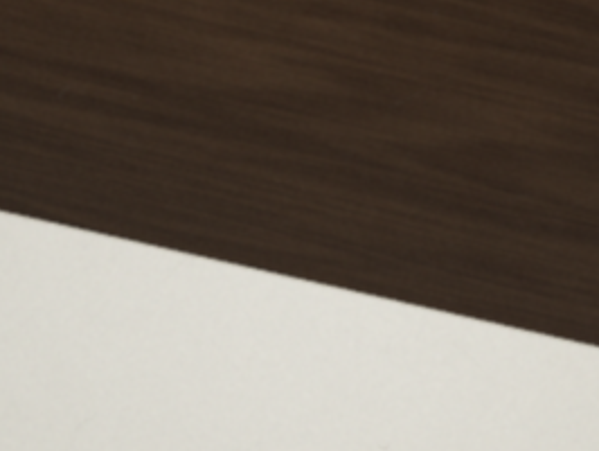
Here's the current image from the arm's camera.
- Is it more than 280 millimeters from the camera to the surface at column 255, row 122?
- Yep
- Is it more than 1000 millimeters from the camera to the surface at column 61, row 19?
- Nope
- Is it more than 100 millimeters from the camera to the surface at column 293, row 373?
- Yep
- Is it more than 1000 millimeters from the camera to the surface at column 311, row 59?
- Nope
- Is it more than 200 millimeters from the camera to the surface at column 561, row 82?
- Yep
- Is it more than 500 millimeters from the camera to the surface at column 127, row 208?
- Yep
